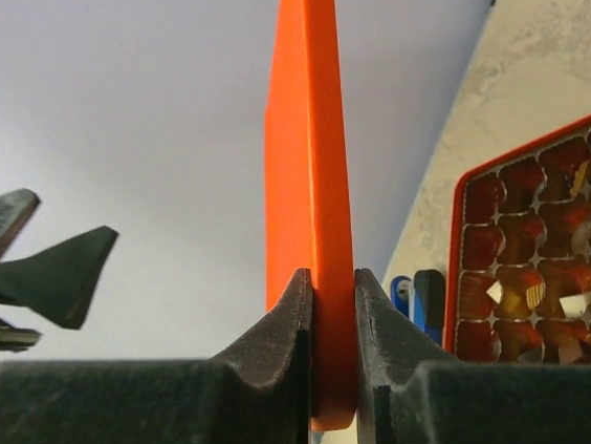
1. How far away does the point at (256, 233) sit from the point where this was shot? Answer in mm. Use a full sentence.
The depth of the point at (256, 233) is 631 mm.
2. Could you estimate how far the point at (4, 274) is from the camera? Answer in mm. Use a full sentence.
The scene depth at the point at (4, 274) is 352 mm.
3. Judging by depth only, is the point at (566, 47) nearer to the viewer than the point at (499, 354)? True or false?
false
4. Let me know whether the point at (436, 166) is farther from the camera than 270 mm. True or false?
true
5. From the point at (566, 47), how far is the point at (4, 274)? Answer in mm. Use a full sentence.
The 3D distance between the point at (566, 47) and the point at (4, 274) comes to 503 mm.
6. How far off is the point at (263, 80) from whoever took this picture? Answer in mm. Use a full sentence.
The camera is separated from the point at (263, 80) by 565 mm.
